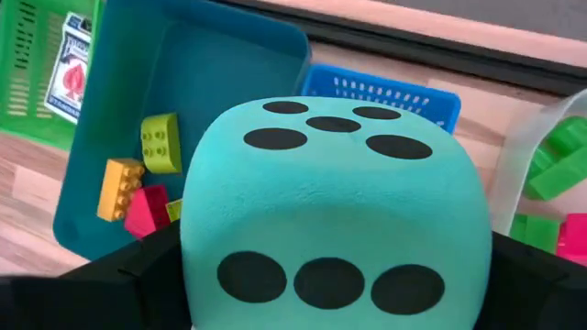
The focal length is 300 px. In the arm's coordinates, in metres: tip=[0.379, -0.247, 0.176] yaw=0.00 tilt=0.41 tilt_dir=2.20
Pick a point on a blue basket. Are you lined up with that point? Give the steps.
Blue basket: pixel (333, 82)
Spot straight below the gripper: (322, 216)
Gap right in the image ≈ -0.013 m (measured parallel to the ground, though from here the point appears right of the landing spot)
Gap up in the image ≈ 0.083 m
Image right, in the arm's axes = (cos(yaw), sin(yaw)) = (cos(0.00), sin(0.00)) = (1.000, 0.000)
Image up, in the arm's axes = (-sin(yaw), cos(yaw)) = (0.000, 1.000)
Move = gap right × image right + gap up × image up = -0.013 × (1.000, 0.000) + 0.083 × (0.000, 1.000) = (-0.013, 0.083) m
Target = tip + move = (0.379, -0.247) + (-0.013, 0.083) = (0.366, -0.164) m
Length of the move = √((-0.013)² + 0.083²) = 0.084 m
Lined up (within 0.02 m)? 0.084 ≥ 0.02, so no
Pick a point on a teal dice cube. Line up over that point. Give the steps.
Teal dice cube: pixel (337, 227)
Spot straight below the gripper: (322, 216)
Gap right in the image ≈ 0.010 m
Gap up in the image ≈ 0.008 m (measured parallel to the ground, though from here the point appears below the landing spot)
Image right, in the arm's axes = (cos(yaw), sin(yaw)) = (cos(0.00), sin(0.00)) = (1.000, 0.000)
Image up, in the arm's axes = (-sin(yaw), cos(yaw)) = (0.000, 1.000)
Move = gap right × image right + gap up × image up = 0.010 × (1.000, 0.000) + 0.008 × (0.000, 1.000) = (0.010, 0.008) m
Target = tip + move = (0.379, -0.247) + (0.010, 0.008) = (0.389, -0.239) m
Length of the move = √(0.010² + 0.008²) = 0.013 m
Lined up before the move (within 0.02 m)? 0.013 < 0.02, so yes
